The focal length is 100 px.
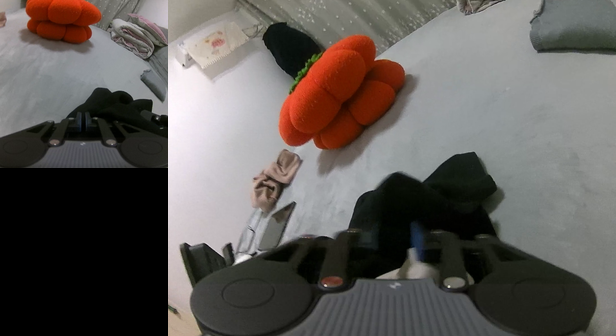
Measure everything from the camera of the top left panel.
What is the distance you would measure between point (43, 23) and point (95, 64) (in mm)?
290

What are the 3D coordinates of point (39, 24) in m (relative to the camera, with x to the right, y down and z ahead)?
(-0.191, -0.265, 0.335)

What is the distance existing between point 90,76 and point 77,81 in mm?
55

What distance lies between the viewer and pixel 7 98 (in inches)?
5.73

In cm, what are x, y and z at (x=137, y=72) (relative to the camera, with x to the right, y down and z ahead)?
(32.4, -7.6, 52.7)

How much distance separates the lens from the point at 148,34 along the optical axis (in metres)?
0.77

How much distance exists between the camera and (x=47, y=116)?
6.33 inches

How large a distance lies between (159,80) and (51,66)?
60.8 cm

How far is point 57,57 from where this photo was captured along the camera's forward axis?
0.31 m

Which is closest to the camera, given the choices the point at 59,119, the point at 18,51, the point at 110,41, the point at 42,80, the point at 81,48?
the point at 59,119

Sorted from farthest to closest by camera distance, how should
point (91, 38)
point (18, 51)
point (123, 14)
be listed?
point (123, 14)
point (91, 38)
point (18, 51)

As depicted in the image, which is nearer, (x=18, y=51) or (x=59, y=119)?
(x=59, y=119)

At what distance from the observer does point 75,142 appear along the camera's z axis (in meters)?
0.06

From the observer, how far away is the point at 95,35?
2.460 ft

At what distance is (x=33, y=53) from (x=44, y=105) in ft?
0.65

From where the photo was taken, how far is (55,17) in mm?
282

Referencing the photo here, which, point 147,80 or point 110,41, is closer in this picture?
point 147,80

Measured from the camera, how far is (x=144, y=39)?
0.82m

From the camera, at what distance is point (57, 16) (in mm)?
276

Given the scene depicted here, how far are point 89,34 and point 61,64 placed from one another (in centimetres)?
32.3

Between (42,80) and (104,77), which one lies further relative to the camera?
(104,77)

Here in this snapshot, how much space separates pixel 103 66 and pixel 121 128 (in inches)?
13.17

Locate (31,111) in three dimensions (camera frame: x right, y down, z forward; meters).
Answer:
(-0.096, 0.048, 0.154)
